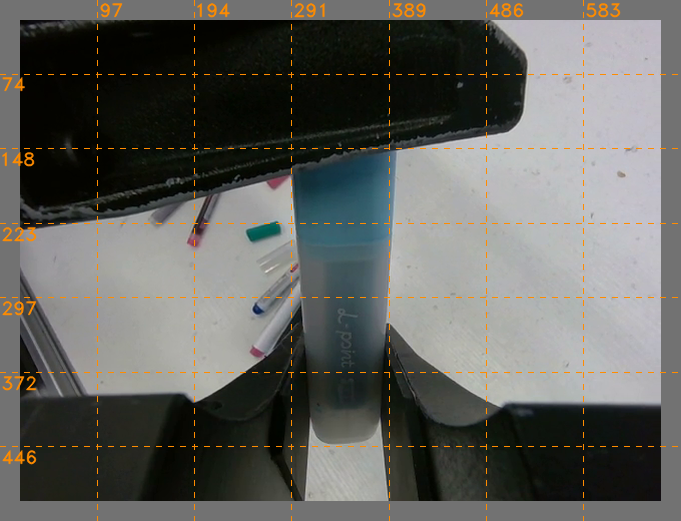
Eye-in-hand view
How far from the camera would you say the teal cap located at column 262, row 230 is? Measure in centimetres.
37.0 cm
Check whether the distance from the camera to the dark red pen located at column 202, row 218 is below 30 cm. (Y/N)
N
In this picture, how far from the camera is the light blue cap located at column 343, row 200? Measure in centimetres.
8.9 cm
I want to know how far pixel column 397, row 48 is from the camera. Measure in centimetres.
6.1 cm
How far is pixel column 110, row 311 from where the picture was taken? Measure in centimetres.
37.9 cm
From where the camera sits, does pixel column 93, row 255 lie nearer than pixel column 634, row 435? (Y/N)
N
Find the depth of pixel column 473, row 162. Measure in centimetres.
36.3 cm
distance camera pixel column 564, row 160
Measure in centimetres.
35.1 cm
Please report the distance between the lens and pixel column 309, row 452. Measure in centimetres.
31.6 cm
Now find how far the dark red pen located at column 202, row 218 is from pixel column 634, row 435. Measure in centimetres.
39.3 cm
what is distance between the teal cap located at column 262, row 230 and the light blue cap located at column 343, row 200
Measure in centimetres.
29.3 cm
